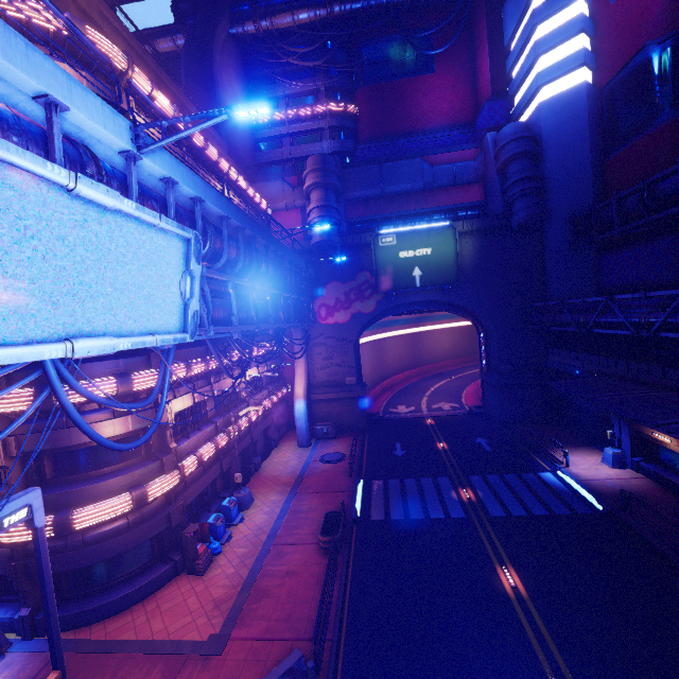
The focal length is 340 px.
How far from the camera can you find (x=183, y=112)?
907 inches

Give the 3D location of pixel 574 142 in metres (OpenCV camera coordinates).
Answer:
(18.94, -15.86, 27.36)

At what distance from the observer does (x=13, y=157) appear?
15.5ft

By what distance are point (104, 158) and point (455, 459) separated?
25546 mm

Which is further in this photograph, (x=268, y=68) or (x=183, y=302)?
(x=268, y=68)

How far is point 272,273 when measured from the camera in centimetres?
1923

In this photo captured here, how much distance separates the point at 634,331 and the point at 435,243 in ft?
55.8

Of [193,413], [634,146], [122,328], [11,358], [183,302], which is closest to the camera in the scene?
[11,358]

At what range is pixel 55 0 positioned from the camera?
48.4ft

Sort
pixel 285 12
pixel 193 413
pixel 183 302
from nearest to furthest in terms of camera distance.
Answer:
pixel 183 302
pixel 193 413
pixel 285 12

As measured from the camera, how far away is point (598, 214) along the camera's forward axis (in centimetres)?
2477

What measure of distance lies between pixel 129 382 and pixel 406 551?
1425 centimetres

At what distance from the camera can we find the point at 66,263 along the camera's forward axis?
5.80 metres

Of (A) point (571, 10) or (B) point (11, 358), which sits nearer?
(B) point (11, 358)

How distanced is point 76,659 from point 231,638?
5313 millimetres

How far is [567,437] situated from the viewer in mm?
26391

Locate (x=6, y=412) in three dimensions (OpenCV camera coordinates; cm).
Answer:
(-1189, 260, 1213)

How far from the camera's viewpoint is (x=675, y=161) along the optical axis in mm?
20812

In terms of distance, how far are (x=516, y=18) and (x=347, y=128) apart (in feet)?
62.2

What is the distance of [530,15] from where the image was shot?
94.4 ft

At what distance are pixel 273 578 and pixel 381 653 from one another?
548 centimetres

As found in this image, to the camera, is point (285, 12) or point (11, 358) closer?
point (11, 358)

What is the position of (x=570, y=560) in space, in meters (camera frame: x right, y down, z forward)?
(9.64, 9.24, 14.19)
